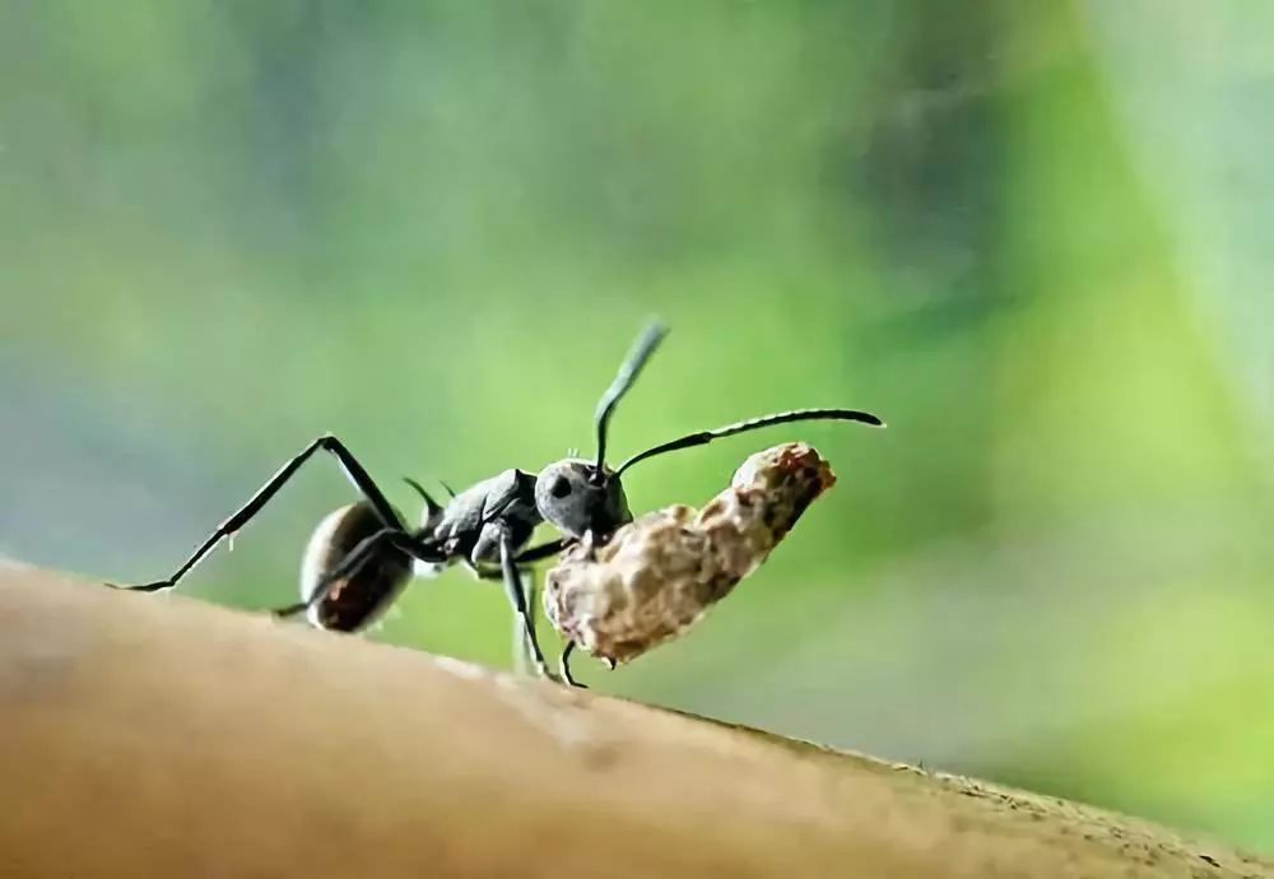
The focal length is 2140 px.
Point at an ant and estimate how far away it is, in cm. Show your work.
Pixel: (466, 521)
Endpoints: (148, 591), (868, 413)
Size in the image = sqrt((868 - 148)^2 + (591 - 413)^2) = 742 px
Actual size: about 1.7 cm
Distance = focal length * actual size / size in the image = 2140 * 1.7 / 742 = 4.9 cm
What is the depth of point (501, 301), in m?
0.06
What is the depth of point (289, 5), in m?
0.06
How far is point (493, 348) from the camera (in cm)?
5.7
